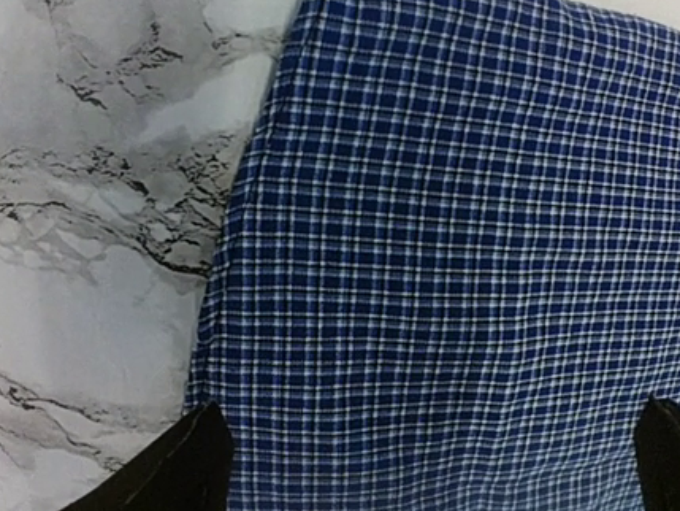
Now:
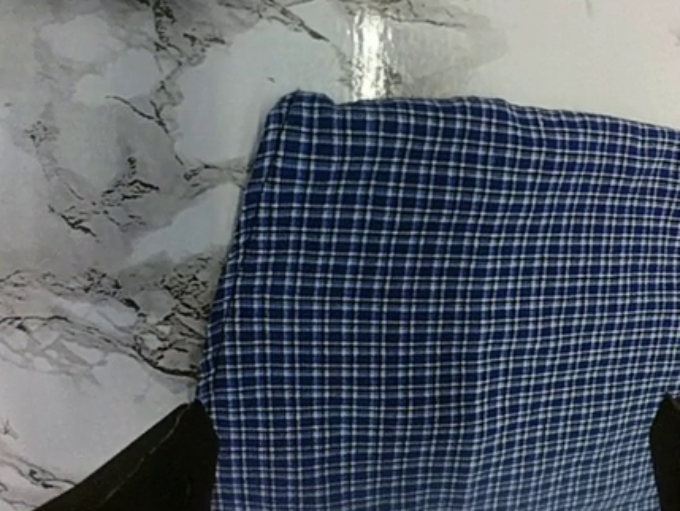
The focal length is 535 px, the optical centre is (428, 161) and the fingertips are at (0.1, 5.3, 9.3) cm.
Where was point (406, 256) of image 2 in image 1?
[450, 144]
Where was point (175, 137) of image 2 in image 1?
[205, 2]
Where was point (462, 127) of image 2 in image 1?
[513, 10]
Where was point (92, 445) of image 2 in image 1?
[82, 357]
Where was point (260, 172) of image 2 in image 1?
[300, 35]
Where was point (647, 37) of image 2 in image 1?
out of view
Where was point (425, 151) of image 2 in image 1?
[475, 30]
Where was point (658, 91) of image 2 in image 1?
out of view
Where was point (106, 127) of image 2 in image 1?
out of view
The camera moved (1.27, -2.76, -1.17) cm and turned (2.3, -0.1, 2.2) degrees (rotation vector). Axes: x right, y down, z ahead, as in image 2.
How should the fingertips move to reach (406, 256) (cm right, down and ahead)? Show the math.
Match in image 1: (450, 144)
Lens distortion: small
With the camera's turn undone = (450, 144) rotated by (-2.3, 0.1, -2.2) degrees = (451, 165)
Disparity in y = 165 − 256 = -91 px
Pixels from centre = 165 − 161 = 4 px
Depth = (focal length × move down − pixels from centre × move ahead) ÷ disparity = (535 × (-2.76) − 4 × (-1.17)) ÷ (-91) = (-1476.6 − (-4.68)) ÷ (-91) = -1471.92 ÷ (-91) = 16.2 cm
Right of the camera = (x − centre x) × depth ÷ focal length = (406 − 428) × 16.2 ÷ 535 = -0.7 cm
Down from the camera = (y − centre y) × depth ÷ focal length = (256 − 161) × 16.2 ÷ 535 = 2.9 cm
From the fingertips = (right, down, depth) − fingertips = (-0.7, 2.9, 16.2) − (0.1, 5.3, 9.3) = (-0.8, -2.4, 6.9) cm
Would closing now pinch that exact spot? no
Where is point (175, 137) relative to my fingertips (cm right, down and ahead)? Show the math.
Match in image 1: (205, 2)
Lens distortion: too large to triangulate
Estimated depth ≈ 14.3 cm
Right of the camera ≈ -7.3 cm
Down from the camera ≈ -0.7 cm
From the fingertips = (right, down, depth) − fingertips = (-7.3, -0.7, 14.3) − (0.1, 5.3, 9.3) = (-7.4, -6.0, 5.0) cm
Would closing now pinch that exact spot? no
